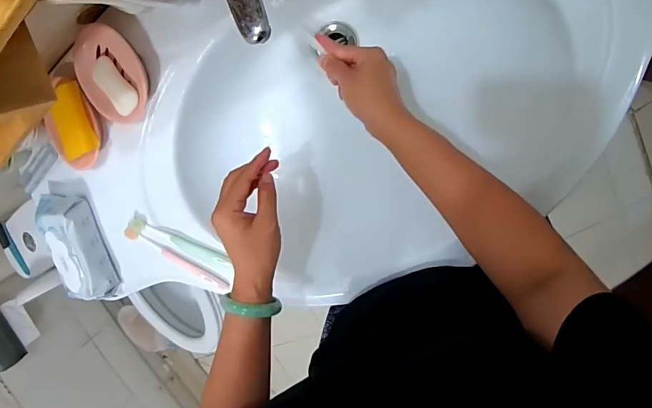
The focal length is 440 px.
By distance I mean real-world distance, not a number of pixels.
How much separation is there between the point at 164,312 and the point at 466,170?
1.284 meters

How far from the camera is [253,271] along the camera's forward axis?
0.441m

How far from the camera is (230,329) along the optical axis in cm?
44.2

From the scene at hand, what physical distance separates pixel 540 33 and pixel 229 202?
15.10 inches

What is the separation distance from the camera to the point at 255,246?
0.437 meters

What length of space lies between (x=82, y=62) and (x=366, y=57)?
0.389 m

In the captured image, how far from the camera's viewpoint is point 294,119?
646mm

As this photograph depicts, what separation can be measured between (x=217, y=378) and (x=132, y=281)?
351 mm

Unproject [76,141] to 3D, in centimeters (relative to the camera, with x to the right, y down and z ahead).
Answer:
(-36.6, -8.5, 56.7)

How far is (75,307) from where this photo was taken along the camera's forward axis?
4.994 feet

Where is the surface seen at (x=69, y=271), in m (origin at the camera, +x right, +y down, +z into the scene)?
(-0.429, 0.122, 0.648)

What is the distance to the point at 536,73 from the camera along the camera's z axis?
43.6cm

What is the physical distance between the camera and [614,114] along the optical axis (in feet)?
1.367

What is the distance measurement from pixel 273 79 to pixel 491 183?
37.5 cm

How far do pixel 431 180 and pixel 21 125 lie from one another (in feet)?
1.470

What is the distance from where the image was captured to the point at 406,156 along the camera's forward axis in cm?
42.4

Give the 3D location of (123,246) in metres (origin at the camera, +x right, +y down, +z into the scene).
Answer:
(-0.330, 0.074, 0.668)

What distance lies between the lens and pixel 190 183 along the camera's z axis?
617mm
